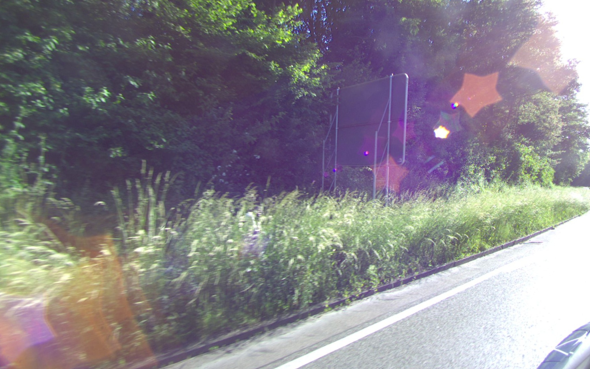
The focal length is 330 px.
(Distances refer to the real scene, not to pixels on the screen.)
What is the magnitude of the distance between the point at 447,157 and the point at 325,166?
843 cm

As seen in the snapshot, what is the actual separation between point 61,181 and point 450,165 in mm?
16538

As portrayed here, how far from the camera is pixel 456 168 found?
17150 mm

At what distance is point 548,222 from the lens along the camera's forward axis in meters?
12.5

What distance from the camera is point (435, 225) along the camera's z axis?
6.67m

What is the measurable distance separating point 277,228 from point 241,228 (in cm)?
93

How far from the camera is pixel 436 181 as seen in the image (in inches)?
544

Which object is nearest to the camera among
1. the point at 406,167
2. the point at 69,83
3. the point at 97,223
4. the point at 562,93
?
the point at 97,223

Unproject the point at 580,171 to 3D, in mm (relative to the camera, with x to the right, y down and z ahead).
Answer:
(58700, -2507, 67758)

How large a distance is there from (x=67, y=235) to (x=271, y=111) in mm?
5824

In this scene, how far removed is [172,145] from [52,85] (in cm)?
208

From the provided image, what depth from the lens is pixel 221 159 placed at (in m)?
7.63

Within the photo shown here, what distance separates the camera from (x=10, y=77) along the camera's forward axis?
4.95 m

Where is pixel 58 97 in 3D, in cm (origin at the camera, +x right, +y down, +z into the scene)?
(-397, -141, 559)

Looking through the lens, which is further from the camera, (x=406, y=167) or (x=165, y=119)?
(x=406, y=167)

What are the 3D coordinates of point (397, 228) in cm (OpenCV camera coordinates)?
(190, 78, 613)

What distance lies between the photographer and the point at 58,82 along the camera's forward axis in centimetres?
558

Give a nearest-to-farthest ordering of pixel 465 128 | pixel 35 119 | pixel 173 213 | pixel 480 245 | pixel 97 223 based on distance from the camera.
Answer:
pixel 97 223, pixel 173 213, pixel 35 119, pixel 480 245, pixel 465 128

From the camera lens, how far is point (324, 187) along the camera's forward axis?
9328mm

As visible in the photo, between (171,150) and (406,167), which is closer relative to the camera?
(171,150)

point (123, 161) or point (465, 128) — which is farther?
point (465, 128)

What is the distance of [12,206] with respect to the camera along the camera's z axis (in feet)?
15.1

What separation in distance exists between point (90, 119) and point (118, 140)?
3.24 feet
